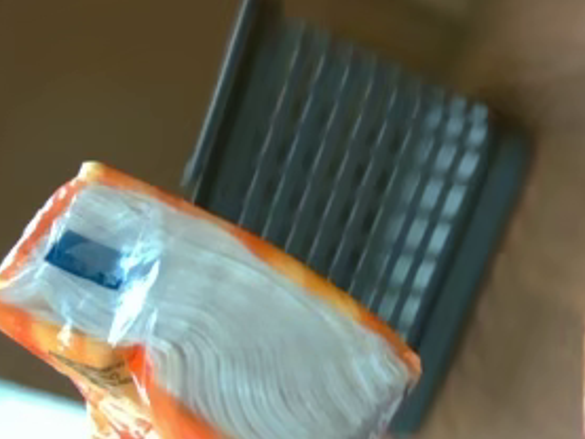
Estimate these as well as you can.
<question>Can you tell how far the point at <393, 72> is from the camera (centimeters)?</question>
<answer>about 57.6 centimeters</answer>
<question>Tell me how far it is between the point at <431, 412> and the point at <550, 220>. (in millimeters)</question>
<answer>about 218 millimeters</answer>
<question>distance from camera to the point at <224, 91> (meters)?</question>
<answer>about 0.534 meters</answer>
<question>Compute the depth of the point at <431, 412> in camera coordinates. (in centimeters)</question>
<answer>about 63.9 centimeters</answer>
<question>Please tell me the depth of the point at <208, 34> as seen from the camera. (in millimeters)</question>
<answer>about 915 millimeters</answer>
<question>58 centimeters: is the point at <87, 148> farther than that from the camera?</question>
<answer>yes</answer>
